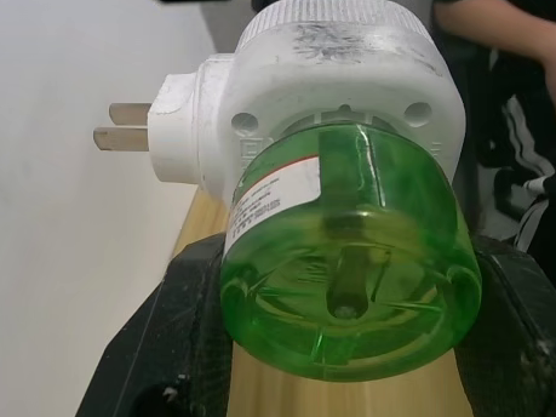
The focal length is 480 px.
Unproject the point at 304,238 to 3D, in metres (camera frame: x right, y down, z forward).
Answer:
(0.004, 0.004, 0.066)

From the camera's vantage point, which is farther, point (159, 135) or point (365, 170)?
point (159, 135)

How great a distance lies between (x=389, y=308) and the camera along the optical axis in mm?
74

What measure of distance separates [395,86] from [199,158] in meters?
0.042

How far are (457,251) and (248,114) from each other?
47 millimetres

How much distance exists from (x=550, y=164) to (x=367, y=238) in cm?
87.7

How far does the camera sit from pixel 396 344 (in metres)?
0.078

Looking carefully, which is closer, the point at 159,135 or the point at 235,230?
the point at 235,230

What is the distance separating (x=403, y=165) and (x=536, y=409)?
0.038m

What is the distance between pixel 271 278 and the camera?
0.071 metres

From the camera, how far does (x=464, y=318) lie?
0.236 feet

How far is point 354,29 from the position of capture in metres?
0.088

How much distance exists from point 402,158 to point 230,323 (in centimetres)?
3.7

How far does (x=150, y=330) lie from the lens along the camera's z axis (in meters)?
0.065

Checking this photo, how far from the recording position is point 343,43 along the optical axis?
0.280ft

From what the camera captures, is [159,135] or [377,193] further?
[159,135]

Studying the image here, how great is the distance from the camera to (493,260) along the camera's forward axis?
7.3cm

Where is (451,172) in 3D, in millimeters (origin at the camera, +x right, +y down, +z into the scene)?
(35, -7, 97)

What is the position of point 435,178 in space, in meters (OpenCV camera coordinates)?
(0.025, -0.005, 0.076)

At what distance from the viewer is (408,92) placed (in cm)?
8.4
